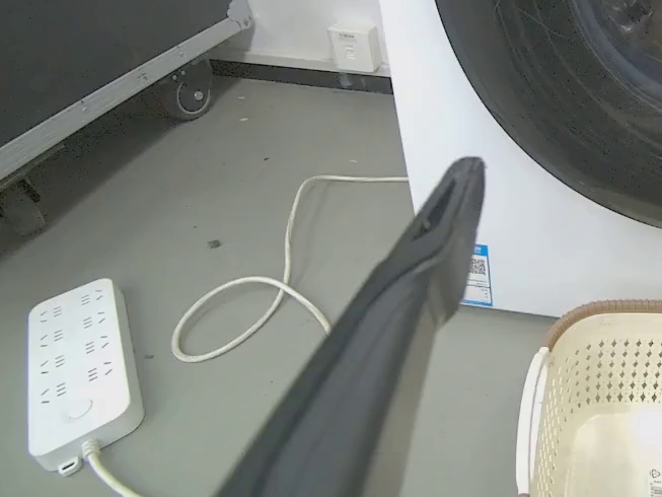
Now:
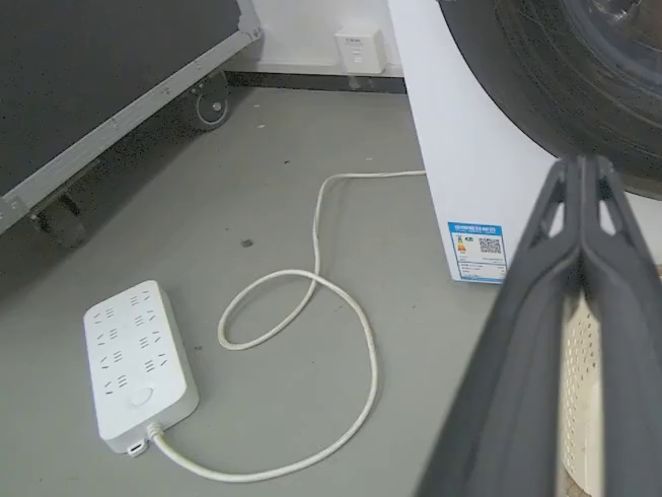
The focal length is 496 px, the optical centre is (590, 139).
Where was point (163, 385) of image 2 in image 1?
[105, 398]
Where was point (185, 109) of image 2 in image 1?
[163, 96]
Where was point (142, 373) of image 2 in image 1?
[84, 382]
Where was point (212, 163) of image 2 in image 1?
[187, 156]
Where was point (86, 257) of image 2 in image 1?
[42, 247]
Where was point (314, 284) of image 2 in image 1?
[281, 294]
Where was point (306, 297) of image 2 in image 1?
[271, 308]
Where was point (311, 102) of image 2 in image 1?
[299, 98]
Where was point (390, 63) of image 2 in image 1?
[382, 61]
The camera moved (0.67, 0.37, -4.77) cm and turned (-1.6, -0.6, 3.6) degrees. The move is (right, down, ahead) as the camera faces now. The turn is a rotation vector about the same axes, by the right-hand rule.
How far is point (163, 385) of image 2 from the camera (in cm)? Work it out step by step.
Same point in image 1: (105, 398)
Lens distortion: too large to triangulate
Depth by eye ≈ 56.7 cm
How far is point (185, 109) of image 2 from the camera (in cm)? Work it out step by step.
Same point in image 1: (163, 96)
Lens distortion: too large to triangulate
Depth by eye ≈ 102.5 cm
